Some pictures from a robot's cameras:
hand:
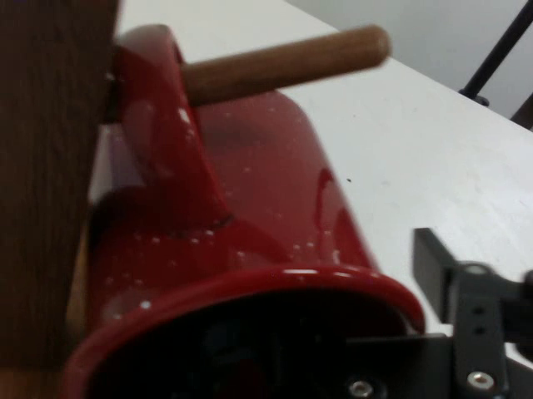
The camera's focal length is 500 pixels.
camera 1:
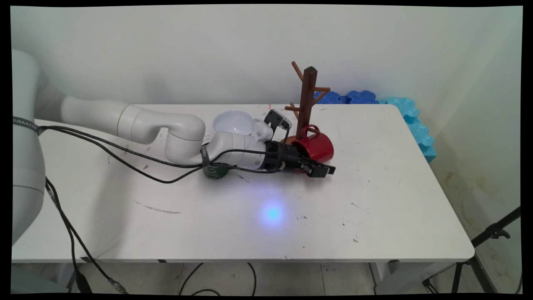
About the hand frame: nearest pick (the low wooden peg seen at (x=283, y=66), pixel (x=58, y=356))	low wooden peg seen at (x=283, y=66)
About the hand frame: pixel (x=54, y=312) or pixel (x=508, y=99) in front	pixel (x=54, y=312)
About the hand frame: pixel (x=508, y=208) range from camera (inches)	15.7
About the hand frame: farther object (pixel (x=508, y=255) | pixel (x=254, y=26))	pixel (x=254, y=26)
